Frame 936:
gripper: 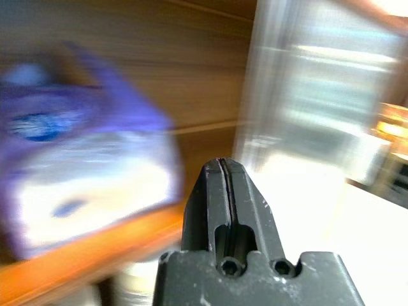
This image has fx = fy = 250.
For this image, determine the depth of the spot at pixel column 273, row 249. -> Relative to the camera, the spot at pixel column 273, row 249 sits at a depth of 65 mm.
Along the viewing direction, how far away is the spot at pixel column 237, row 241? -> The depth of the spot at pixel column 237, row 241 is 70 mm.
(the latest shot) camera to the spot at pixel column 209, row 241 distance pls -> From the look of it, the spot at pixel column 209, row 241 is 64 mm from the camera.
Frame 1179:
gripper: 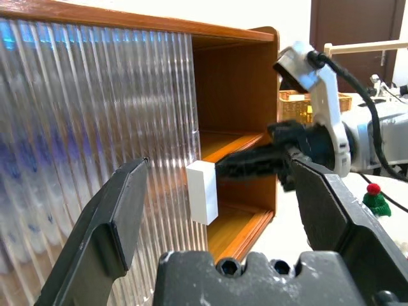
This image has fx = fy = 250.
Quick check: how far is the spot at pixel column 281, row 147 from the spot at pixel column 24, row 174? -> The vector from the spot at pixel column 281, row 147 to the spot at pixel column 24, row 174 has a length of 203 mm.
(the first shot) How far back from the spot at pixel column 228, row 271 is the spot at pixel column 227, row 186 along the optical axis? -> Along the depth axis, the spot at pixel column 227, row 186 lies beyond the spot at pixel column 228, row 271 by 20 mm.
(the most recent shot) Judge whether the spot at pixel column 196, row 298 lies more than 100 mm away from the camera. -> nope
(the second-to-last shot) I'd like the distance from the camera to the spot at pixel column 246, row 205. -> The z-distance from the camera to the spot at pixel column 246, row 205 is 74 mm.
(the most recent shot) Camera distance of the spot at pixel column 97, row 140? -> The spot at pixel column 97, row 140 sits 182 mm from the camera.
